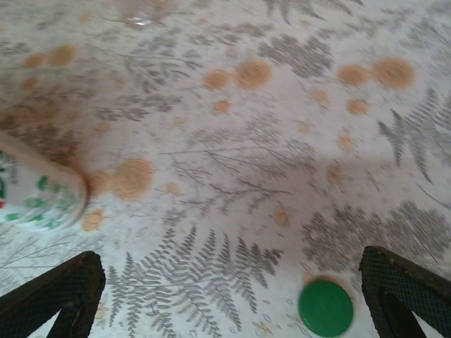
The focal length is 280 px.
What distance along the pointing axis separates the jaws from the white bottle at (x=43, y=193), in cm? 11.2 cm
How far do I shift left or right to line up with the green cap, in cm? Right: 7.4 cm
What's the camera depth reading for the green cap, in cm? 20.6 cm
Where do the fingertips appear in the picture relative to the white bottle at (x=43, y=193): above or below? Below
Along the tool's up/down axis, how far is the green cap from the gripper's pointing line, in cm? Down: 11.5 cm
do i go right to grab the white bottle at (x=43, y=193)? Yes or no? No
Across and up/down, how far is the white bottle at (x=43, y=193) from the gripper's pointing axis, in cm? Left: 14.7 cm / down: 4.0 cm
